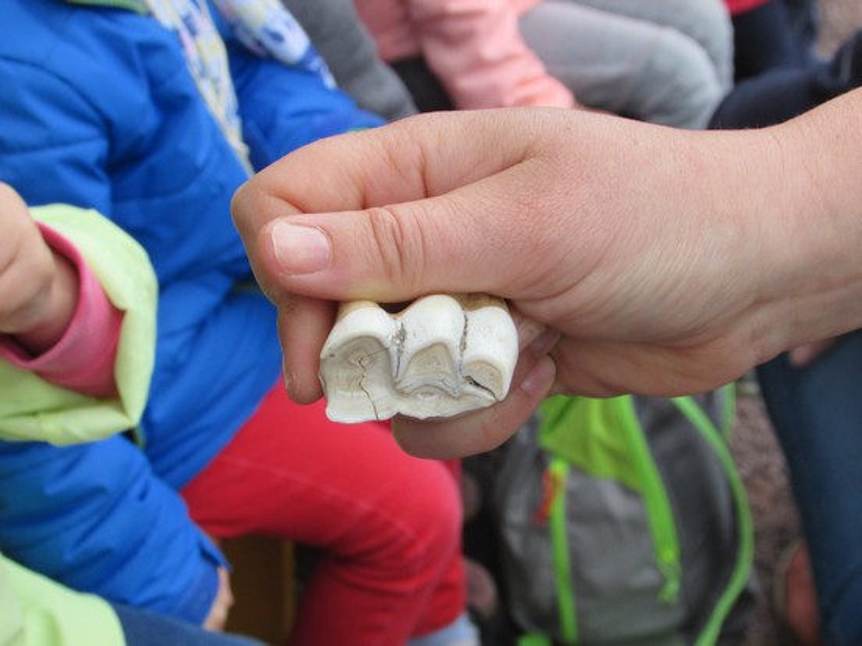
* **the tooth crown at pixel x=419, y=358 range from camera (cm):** 34.4
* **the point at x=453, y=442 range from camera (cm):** 42.2
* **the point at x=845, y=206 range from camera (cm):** 39.9
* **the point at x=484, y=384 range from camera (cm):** 35.3
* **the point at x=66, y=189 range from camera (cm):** 45.5
